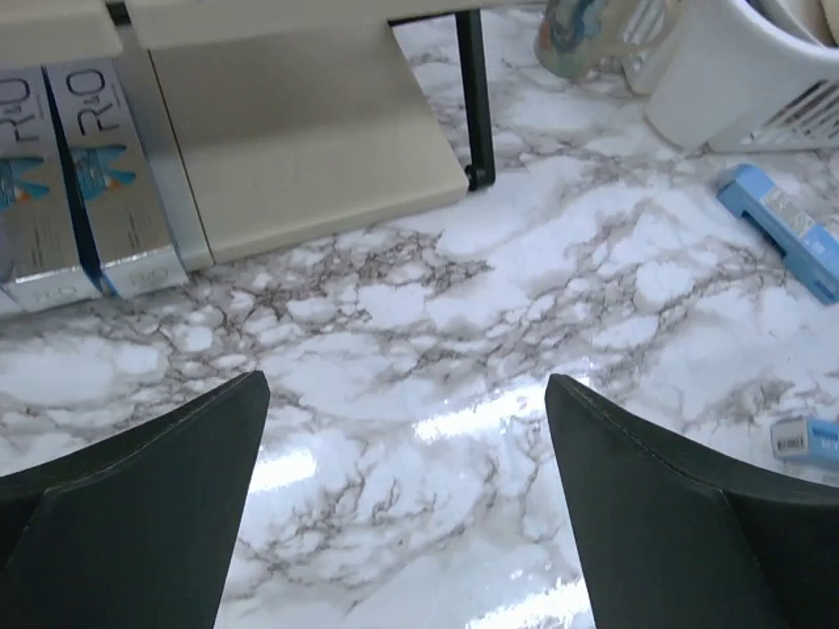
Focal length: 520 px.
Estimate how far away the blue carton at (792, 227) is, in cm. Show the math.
Real size ~ 4.4 cm
Edge pixels: (775, 245), (807, 213)
Size in pixels = sqrt((807 - 775)**2 + (245 - 213)**2) = 45 px
Depth = focal length * real size / size in pixels = 520 * 4.4 / 45 = 50.8 cm
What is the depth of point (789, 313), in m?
0.513
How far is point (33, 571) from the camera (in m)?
0.063
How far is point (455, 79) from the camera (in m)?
0.548
